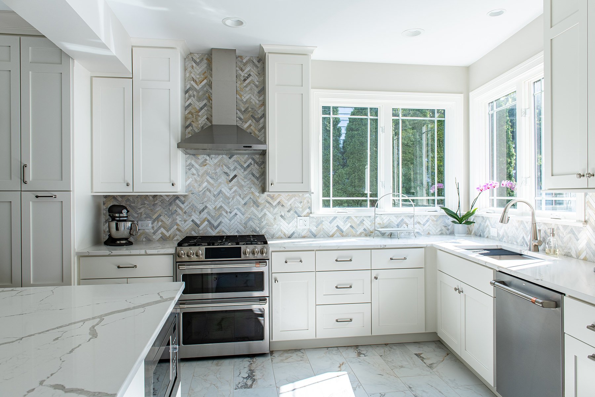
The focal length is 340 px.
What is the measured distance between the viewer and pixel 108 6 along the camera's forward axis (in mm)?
2395

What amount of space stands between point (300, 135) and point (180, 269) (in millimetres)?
1548

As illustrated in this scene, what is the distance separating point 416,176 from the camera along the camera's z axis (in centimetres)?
368

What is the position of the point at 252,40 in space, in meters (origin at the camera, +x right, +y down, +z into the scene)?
(-0.39, -1.37, 2.99)

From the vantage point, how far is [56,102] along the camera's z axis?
2539mm

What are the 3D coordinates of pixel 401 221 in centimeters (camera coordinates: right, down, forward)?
(108, 24, 357)

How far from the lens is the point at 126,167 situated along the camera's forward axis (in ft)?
9.56

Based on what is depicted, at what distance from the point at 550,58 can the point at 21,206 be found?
364 centimetres

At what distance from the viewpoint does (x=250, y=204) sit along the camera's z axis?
3.36 meters

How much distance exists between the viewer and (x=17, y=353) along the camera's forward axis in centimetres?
92

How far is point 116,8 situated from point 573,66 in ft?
9.51

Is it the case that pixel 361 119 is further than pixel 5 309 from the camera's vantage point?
Yes

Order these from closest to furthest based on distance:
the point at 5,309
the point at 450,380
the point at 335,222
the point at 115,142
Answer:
1. the point at 5,309
2. the point at 450,380
3. the point at 115,142
4. the point at 335,222

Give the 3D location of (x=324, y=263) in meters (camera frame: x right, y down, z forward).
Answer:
(0.23, 0.55, 2.91)

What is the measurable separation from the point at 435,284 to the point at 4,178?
3490mm

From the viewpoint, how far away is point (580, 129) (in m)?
1.80

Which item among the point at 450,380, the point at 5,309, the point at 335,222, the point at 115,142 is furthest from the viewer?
the point at 335,222

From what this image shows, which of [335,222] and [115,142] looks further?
[335,222]

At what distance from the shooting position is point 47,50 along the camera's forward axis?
2.52 meters

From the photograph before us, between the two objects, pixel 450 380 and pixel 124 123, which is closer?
pixel 450 380

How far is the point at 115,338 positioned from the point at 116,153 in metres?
2.28

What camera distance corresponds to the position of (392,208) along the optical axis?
11.9ft

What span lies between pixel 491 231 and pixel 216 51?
3065 mm
